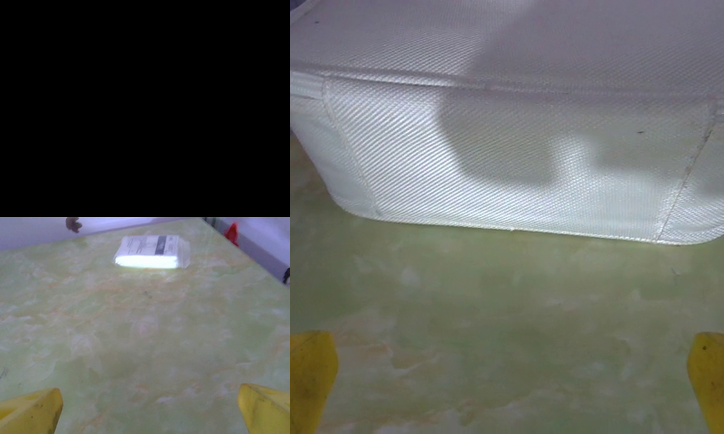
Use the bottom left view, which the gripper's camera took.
The estimated length of the packet seen at column 151, row 251 is 126 millimeters.
